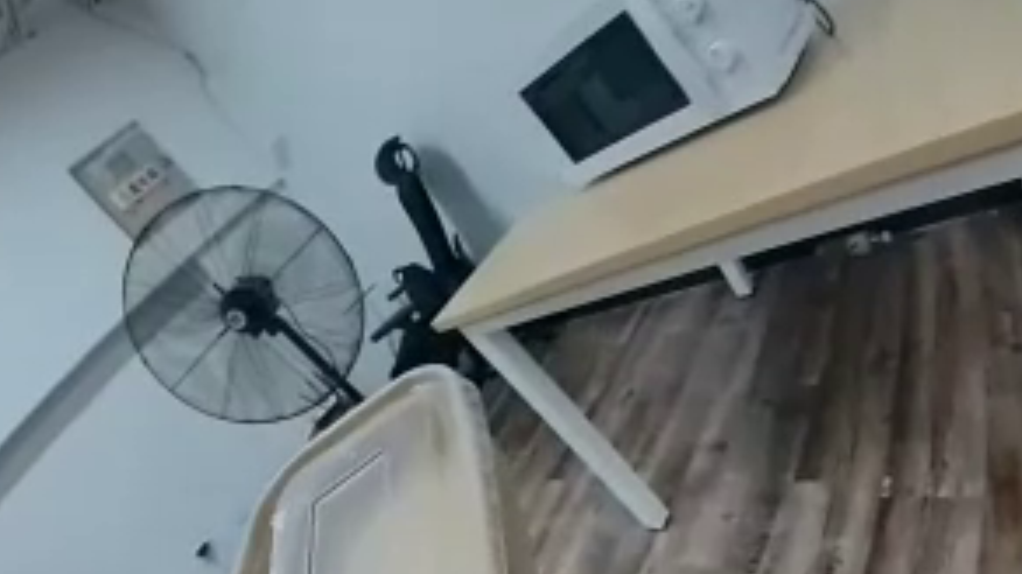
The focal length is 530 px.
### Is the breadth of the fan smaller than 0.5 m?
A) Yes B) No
B) No

